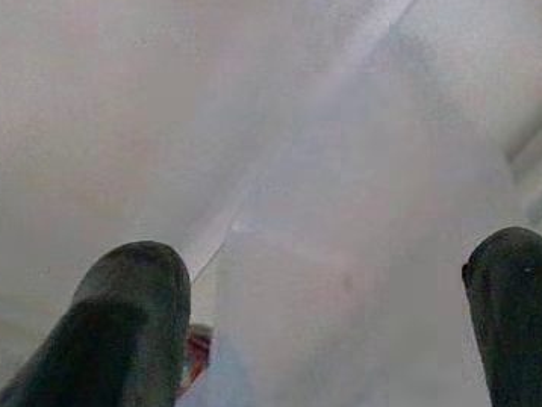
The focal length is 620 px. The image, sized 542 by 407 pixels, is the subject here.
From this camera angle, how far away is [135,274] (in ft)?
0.281

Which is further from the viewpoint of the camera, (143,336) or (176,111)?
(176,111)

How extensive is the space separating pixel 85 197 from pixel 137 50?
3.11 inches

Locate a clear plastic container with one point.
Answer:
(353, 380)

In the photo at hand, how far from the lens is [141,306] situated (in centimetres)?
7.6

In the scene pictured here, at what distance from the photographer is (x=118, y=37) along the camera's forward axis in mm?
276

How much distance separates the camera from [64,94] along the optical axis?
0.284 metres

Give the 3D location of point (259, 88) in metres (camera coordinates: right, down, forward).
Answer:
(-0.005, -0.055, 0.300)

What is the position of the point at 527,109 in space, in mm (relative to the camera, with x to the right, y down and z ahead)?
(144, -52, 342)

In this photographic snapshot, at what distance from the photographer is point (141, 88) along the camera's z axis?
11.42 inches

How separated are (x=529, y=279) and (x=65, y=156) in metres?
0.257

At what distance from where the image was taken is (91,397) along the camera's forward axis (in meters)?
0.062

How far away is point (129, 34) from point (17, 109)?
2.44 inches

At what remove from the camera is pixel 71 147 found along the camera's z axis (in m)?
0.297

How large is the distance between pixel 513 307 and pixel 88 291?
5.6 centimetres

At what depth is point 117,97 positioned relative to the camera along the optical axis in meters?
0.290
